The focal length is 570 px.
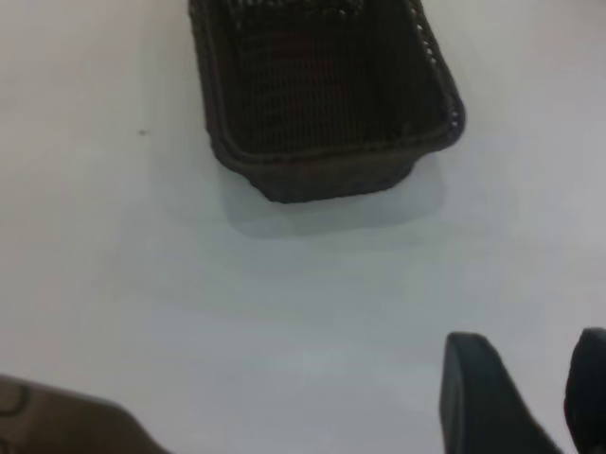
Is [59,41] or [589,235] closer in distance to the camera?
[589,235]

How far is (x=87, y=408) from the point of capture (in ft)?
1.394

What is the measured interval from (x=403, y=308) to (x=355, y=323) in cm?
4.2

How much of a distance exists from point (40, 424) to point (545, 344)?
0.384 meters

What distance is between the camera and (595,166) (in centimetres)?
54.4

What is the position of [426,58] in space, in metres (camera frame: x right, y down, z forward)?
(0.104, -0.141, 0.468)

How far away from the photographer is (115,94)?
574 millimetres

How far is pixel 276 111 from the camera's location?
556mm

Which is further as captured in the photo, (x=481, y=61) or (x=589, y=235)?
(x=481, y=61)

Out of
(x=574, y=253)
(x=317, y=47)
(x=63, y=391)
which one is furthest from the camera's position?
(x=317, y=47)

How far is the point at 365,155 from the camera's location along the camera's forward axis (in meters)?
0.413

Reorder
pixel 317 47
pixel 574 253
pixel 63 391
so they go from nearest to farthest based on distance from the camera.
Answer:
pixel 63 391 < pixel 574 253 < pixel 317 47

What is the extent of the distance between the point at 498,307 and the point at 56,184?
0.395 m

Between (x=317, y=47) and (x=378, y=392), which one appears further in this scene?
(x=317, y=47)

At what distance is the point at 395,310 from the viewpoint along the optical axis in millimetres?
466

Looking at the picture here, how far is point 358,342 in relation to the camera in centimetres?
45.2

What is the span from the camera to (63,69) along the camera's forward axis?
0.589m

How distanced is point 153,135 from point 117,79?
0.083 m

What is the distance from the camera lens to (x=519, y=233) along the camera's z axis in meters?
0.505

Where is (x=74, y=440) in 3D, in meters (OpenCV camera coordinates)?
(-0.159, 0.149, 0.413)

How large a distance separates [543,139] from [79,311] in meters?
0.449

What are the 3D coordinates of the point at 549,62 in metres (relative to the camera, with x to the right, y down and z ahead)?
(0.265, -0.178, 0.611)

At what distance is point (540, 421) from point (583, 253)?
15.4 cm
